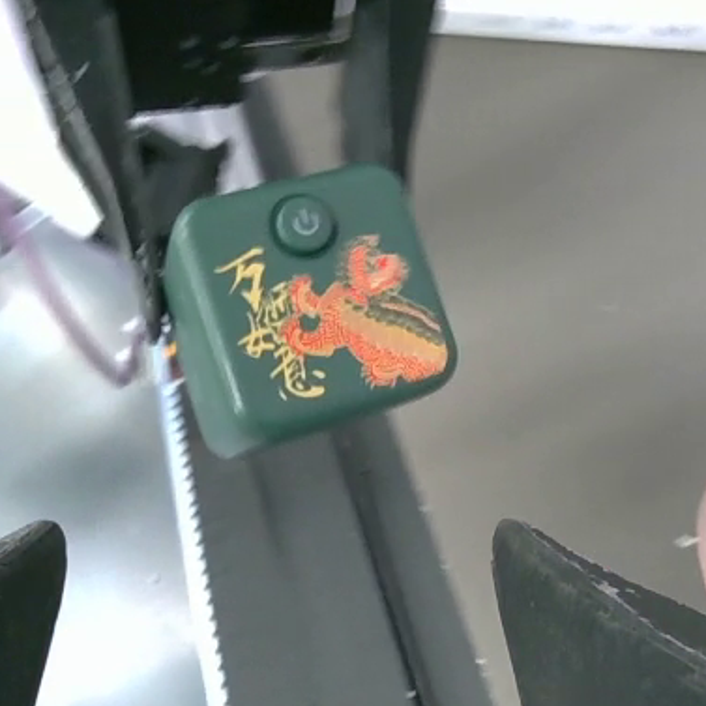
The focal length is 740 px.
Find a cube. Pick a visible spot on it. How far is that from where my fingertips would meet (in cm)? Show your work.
Where the fingertips would meet: pixel (277, 536), depth ≈ 14.9 cm
Cube: pixel (306, 309), depth ≈ 16.3 cm
Forward = object depth - fingertip depth = 16.3 - 14.9 = 1.4 cm
Right of the fingertips ≈ 0.6 cm
Down from the fingertips ≈ -4.8 cm
Straight-line distance = √(forward² + right² + down²) = √(1.4² + 0.6² + (-4.8)²) = 5.0 cm
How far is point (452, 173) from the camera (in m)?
0.52
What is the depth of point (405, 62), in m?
0.18
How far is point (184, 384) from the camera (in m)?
0.57
